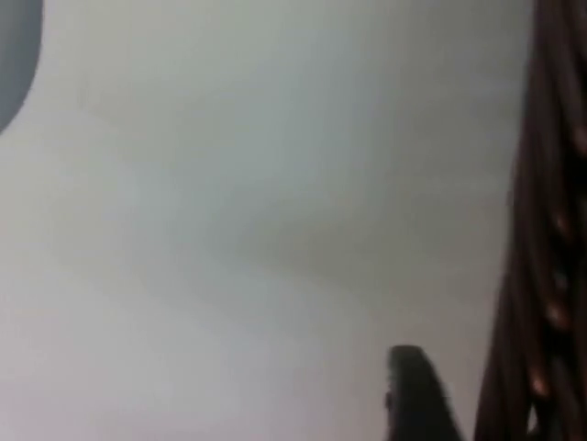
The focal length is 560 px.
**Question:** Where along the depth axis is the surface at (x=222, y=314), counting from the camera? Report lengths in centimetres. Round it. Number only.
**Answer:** 18

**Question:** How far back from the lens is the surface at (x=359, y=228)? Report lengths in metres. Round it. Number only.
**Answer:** 0.16

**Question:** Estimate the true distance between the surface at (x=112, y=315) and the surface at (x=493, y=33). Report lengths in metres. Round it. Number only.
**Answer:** 0.15

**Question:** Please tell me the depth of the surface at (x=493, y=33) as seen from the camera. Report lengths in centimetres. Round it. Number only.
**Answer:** 15

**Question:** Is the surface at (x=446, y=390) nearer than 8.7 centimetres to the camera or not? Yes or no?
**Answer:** No

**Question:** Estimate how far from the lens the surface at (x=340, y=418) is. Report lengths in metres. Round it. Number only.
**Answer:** 0.17

